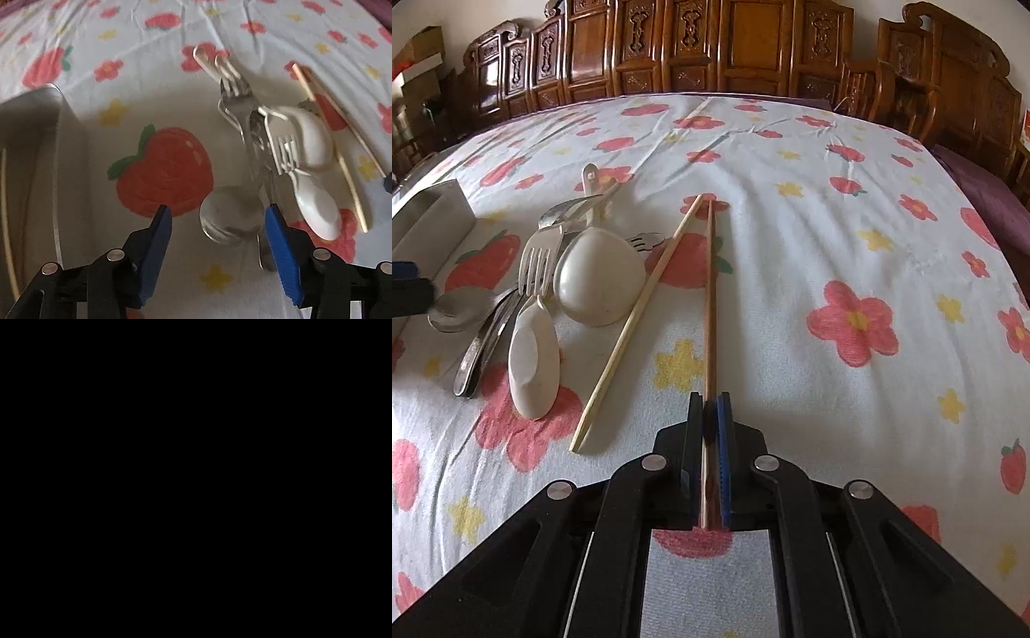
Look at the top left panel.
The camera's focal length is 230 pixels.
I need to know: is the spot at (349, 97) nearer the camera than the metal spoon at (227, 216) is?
nope
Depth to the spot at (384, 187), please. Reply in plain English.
I'd estimate 6.7 inches.
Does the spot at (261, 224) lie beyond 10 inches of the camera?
nope
